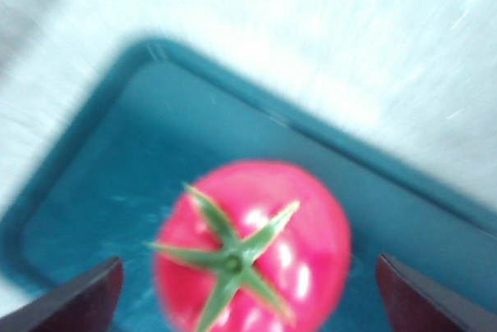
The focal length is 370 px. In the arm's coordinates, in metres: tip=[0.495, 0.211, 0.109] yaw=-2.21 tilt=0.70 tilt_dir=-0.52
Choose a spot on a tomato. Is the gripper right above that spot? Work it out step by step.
Tomato: at (251, 261)
Going straight down, the gripper lands at: (252, 267)
Offset right in the image ≈ 0.000 m
Offset up in the image ≈ 0.001 m
Image right, in the arm's axes = (cos(yaw), sin(yaw)) = (cos(-2.21), sin(-2.21)) = (-0.597, -0.803)
Image up, in the arm's axes = (-sin(yaw), cos(yaw)) = (0.803, -0.597)
Move = offset right × image right + offset up × image up = 0.000 × (-0.597, -0.803) + 0.001 × (0.803, -0.597) = (0.001, -0.001) m
Goal = tip + move = (0.495, 0.211) + (0.001, -0.001) = (0.496, 0.210) m
Distance to move = √(0.001² + (-0.001)²) = 0.001 m
Lined up (within 0.02 m)? 0.001 < 0.02, so yes
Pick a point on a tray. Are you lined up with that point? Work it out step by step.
Tray: at (105, 171)
Going straight down, the gripper lands at: (252, 267)
Offset right in the image ≈ -0.085 m
Offset up in the image ≈ 0.055 m
Image right, in the arm's axes = (cos(yaw), sin(yaw)) = (cos(-2.21), sin(-2.21)) = (-0.597, -0.803)
Image up, in the arm's axes = (-sin(yaw), cos(yaw)) = (0.803, -0.597)
Move = offset right × image right + offset up × image up = -0.085 × (-0.597, -0.803) + 0.055 × (0.803, -0.597) = (0.095, 0.035) m
Goal = tip + move = (0.495, 0.211) + (0.095, 0.035) = (0.590, 0.246) m
Distance to move = √(0.095² + 0.035²) = 0.101 m
Lined up (within 0.02 m)? 0.101 ≥ 0.02, so no
